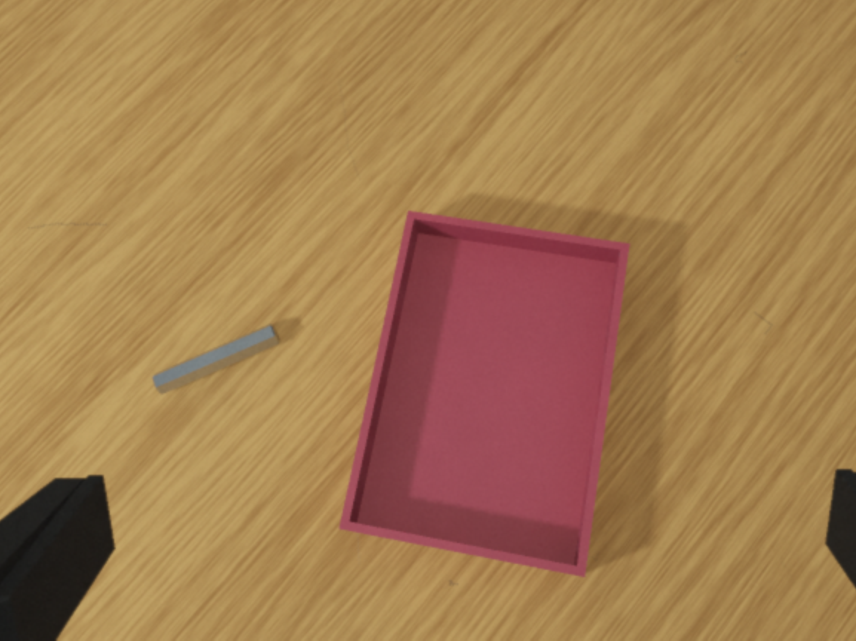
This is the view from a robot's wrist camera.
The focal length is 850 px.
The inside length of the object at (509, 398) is 8 cm.
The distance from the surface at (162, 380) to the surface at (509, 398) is 9 cm.
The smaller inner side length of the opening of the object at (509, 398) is 6 cm.
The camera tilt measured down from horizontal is 74 deg.
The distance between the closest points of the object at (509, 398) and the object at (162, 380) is 3 cm.
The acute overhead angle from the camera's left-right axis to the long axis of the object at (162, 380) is 23 deg.
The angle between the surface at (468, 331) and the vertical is 90 deg.
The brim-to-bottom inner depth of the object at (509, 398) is 1 cm.
